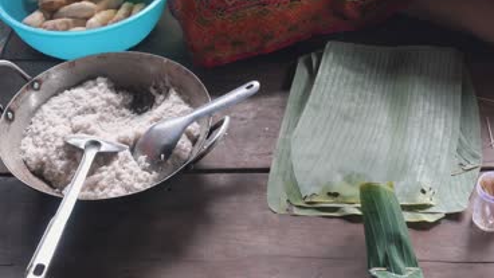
Query: Which of the small glass cup at [491, 203] or point [341, 91] is the shorter distance from the camera?
Result: The small glass cup at [491, 203]
Query: what is distance between the metal spoon at [177, 125] and the small glass cup at [491, 203]
Report lengths in cm.
Result: 43 centimetres
Query: The metal spoon at [177, 125] is less than 300 centimetres from camera, true? Answer yes or no.
Result: Yes
